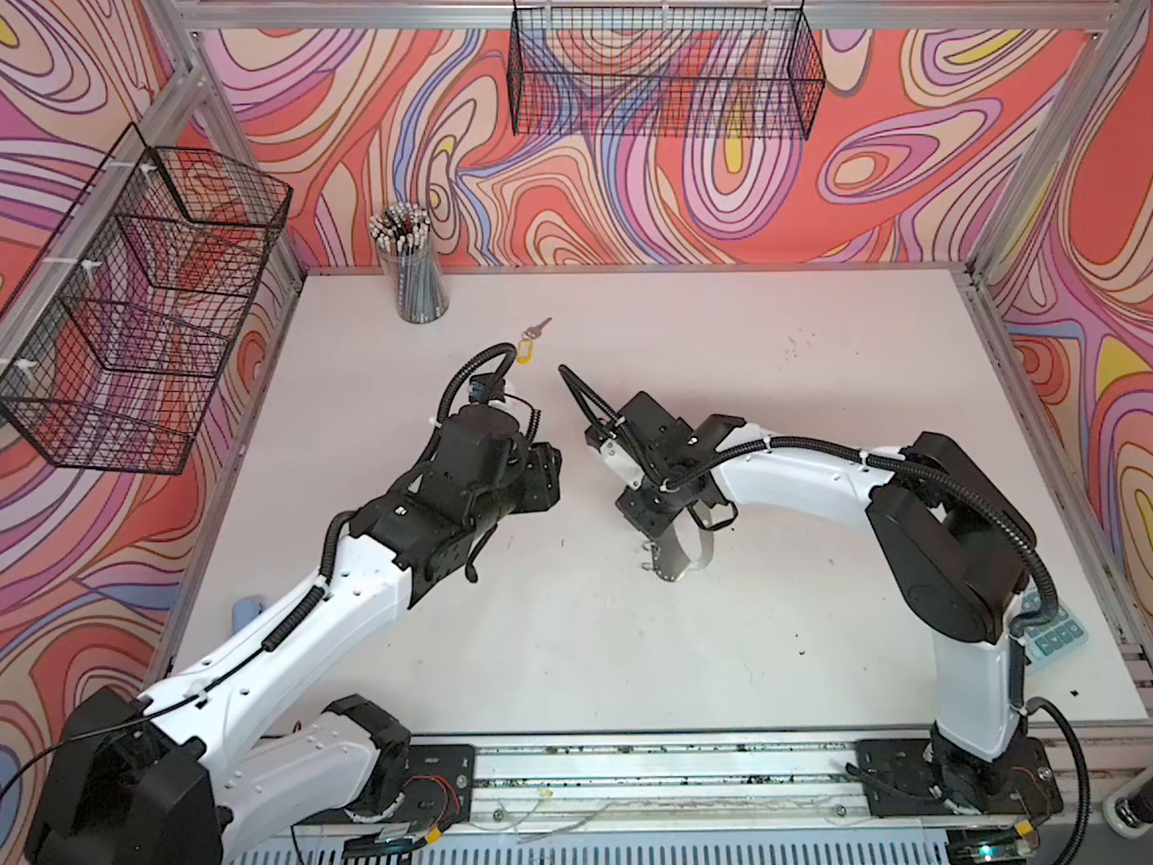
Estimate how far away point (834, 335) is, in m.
1.159
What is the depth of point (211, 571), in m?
0.908
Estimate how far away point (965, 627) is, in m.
0.514
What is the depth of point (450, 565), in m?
0.595
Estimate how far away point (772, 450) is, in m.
0.631
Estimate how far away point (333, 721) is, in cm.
63.5
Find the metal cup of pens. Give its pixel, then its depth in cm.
(405, 235), 103.6 cm
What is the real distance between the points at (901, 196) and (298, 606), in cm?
106.3
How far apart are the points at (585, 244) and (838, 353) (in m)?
0.459
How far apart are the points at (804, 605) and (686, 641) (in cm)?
15.3
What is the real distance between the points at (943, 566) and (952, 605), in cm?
3.4
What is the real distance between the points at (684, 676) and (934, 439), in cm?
44.6
